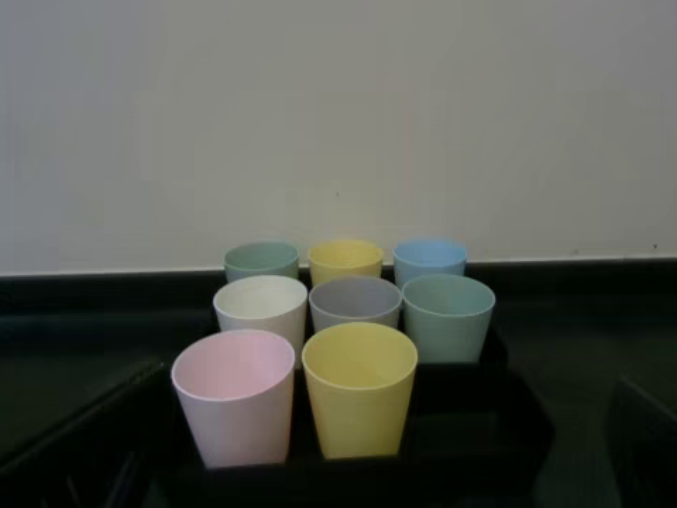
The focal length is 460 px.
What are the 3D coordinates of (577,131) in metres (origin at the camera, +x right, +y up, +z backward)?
(0.271, 0.138, -0.499)

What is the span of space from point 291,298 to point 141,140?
0.795ft

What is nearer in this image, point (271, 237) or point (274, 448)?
point (274, 448)

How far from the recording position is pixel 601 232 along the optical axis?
1.752 feet

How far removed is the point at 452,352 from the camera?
370 mm

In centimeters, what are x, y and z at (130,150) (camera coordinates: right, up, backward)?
(-21.9, 11.0, -49.6)

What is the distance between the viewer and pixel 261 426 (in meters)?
0.285

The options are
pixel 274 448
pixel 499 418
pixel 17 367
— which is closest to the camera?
pixel 274 448

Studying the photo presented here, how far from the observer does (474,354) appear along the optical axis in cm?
37.8

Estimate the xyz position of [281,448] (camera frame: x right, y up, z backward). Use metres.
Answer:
(-0.038, -0.131, -0.310)

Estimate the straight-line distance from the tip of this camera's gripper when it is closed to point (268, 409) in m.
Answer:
0.201

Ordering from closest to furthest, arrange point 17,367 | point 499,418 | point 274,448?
point 274,448 → point 499,418 → point 17,367

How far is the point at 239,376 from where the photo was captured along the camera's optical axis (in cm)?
33.2

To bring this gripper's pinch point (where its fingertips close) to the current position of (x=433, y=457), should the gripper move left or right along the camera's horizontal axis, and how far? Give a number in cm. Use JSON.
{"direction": "right", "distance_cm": 5.4}

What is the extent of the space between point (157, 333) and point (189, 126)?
0.729 feet

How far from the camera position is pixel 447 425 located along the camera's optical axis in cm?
35.7

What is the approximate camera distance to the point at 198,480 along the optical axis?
10.94 inches

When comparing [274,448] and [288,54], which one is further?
[288,54]

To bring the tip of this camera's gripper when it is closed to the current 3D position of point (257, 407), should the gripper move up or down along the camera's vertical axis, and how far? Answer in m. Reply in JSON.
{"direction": "down", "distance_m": 0.055}

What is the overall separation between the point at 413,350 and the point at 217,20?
14.65 inches

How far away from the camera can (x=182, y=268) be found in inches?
21.30

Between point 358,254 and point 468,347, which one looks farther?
point 358,254

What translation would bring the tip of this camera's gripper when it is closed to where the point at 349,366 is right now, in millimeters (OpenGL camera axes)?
(2, -47, -242)

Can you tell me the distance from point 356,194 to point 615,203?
0.312m

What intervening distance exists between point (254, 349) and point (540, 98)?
1.311ft

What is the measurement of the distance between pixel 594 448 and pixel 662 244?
34.0 cm

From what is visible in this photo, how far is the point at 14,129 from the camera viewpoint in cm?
48.9
